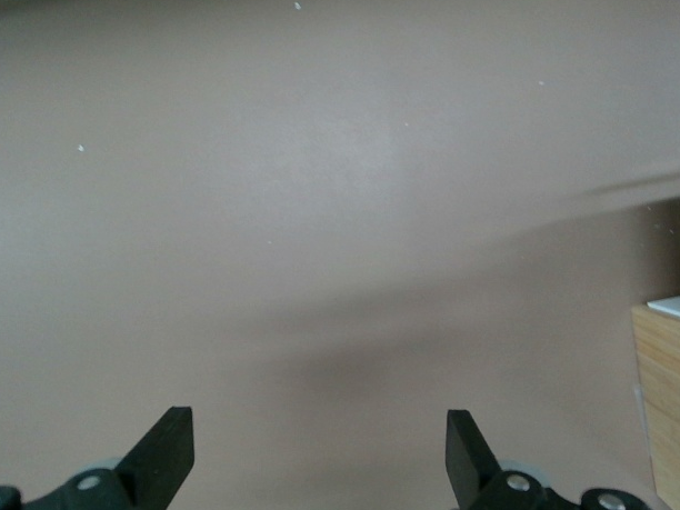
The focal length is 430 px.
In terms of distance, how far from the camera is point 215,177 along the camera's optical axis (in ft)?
1.735

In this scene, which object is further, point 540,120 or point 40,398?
point 40,398

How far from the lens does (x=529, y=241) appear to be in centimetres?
52.0

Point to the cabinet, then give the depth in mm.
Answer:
[670, 406], 488 mm

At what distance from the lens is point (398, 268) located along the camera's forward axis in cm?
53.1

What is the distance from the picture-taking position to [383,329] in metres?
0.540

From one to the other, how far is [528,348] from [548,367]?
36 mm

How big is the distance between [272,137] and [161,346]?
0.300m

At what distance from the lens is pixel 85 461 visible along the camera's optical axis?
577mm

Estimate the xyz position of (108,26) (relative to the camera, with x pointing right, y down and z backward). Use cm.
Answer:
(-27.7, -27.4, -51.6)

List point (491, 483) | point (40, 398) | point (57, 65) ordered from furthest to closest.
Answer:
point (40, 398), point (57, 65), point (491, 483)

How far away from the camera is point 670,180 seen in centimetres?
50.4

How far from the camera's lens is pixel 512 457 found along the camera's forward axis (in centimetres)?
55.0

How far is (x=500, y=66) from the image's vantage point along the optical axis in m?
0.499

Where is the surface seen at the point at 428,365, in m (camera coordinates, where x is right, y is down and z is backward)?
(0.112, 0.139, -0.542)

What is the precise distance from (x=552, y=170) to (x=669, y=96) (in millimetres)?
157

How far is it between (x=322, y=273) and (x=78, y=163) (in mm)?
332

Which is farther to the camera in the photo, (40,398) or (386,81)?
(40,398)
